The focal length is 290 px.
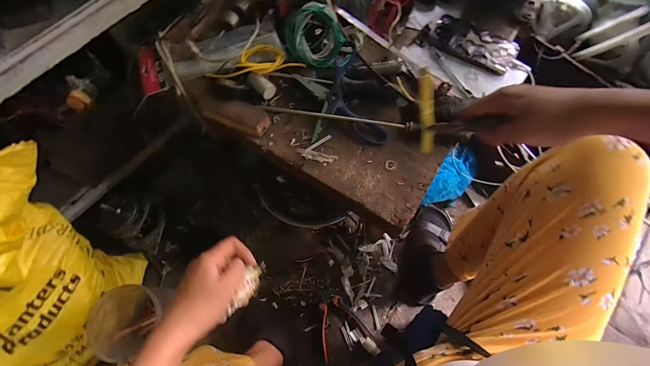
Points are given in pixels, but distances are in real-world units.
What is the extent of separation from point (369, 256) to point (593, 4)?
796 mm

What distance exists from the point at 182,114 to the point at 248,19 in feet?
1.169

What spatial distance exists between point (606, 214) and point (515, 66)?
1.056 ft

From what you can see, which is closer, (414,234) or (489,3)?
(489,3)

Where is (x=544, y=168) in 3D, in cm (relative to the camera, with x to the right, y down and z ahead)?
(31.7, -2.2, 42.2)

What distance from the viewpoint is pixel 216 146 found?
83.3 cm

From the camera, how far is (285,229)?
793 millimetres

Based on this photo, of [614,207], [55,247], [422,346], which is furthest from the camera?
[55,247]

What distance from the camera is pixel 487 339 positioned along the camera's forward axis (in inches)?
15.42

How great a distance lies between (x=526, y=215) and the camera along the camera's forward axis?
0.423 meters

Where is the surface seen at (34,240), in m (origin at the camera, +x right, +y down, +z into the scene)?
(-0.524, 0.104, 0.528)

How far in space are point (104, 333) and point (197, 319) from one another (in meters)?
0.479

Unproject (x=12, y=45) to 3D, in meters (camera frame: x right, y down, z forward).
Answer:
(-0.534, -0.235, 0.499)

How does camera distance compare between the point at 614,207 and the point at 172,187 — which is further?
the point at 172,187

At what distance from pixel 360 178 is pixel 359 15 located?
14.43 inches

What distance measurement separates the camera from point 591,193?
37.6cm

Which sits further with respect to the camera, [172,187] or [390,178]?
[172,187]

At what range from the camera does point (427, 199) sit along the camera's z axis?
0.769 m

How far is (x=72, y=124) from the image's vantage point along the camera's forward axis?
2.253ft

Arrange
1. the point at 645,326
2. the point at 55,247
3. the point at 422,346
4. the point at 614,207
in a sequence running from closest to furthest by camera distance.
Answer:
the point at 614,207, the point at 422,346, the point at 55,247, the point at 645,326

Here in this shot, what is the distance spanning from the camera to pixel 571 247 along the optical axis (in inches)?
14.89

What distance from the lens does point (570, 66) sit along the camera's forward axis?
67.7 centimetres

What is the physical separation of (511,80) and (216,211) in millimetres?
767
